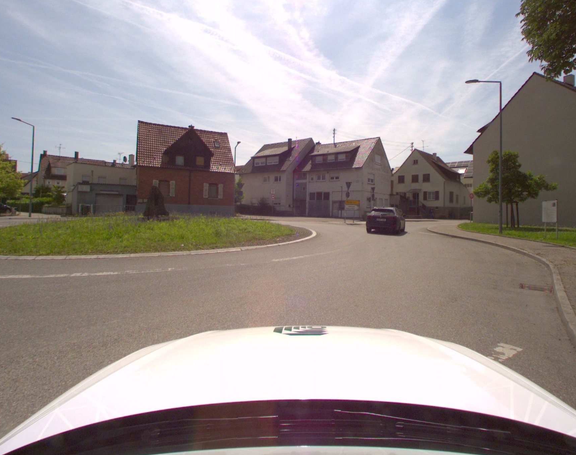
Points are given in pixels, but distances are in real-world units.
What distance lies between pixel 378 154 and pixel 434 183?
10511 millimetres

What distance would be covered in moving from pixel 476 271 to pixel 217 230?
8.43 m

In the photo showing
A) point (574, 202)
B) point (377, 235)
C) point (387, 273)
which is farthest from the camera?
point (574, 202)

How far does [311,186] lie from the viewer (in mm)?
44203

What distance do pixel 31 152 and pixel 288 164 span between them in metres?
27.8

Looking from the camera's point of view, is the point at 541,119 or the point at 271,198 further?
the point at 271,198

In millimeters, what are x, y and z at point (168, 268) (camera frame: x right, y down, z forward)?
(-2693, 889, 7476)

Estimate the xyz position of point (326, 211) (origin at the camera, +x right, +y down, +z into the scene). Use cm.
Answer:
(515, -215, 4287)

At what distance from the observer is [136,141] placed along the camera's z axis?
115 feet

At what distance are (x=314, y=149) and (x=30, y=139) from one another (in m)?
33.3

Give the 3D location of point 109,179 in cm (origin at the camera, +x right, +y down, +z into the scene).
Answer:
(-2251, -604, 4097)

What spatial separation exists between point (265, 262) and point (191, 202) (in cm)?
2644

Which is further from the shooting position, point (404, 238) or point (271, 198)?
point (271, 198)

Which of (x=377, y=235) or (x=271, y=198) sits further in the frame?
(x=271, y=198)

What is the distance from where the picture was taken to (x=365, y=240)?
13328 millimetres

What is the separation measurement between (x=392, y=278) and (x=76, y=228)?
11.5m

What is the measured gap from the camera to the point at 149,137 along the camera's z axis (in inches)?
1294

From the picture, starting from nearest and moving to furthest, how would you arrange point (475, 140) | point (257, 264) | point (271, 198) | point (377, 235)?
point (257, 264), point (377, 235), point (475, 140), point (271, 198)

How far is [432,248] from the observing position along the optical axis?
1157 cm

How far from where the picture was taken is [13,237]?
11.5 meters

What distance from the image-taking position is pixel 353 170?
40139 mm

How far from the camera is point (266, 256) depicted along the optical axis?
9175 mm

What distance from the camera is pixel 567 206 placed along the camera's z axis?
71.5 feet
